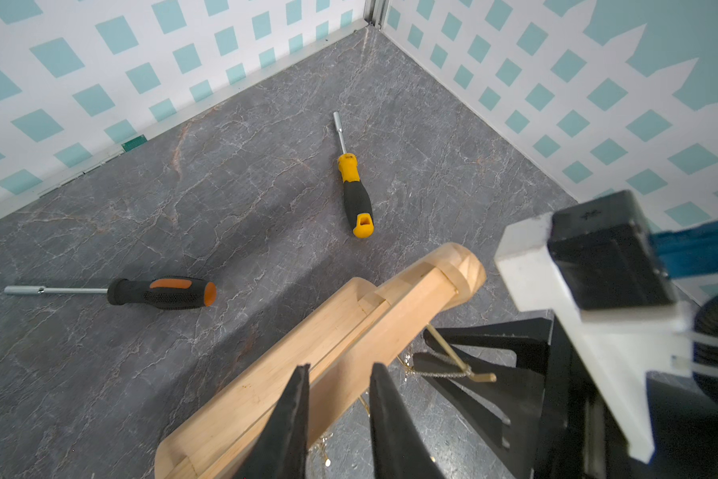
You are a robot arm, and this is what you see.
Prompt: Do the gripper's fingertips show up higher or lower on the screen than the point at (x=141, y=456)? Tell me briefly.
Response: The gripper's fingertips are higher in the photo.

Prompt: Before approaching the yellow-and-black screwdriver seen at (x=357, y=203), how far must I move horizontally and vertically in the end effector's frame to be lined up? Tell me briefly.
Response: Shift 0.9 inches right and 1.2 inches down.

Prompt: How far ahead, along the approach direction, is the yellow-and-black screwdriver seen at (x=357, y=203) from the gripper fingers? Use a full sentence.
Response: Along where the gripper points, the separation between its tips and the yellow-and-black screwdriver seen at (x=357, y=203) is 9.5 inches.

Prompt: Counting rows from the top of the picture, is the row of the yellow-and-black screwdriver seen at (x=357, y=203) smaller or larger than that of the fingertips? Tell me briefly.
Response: The row number is smaller for the yellow-and-black screwdriver seen at (x=357, y=203).

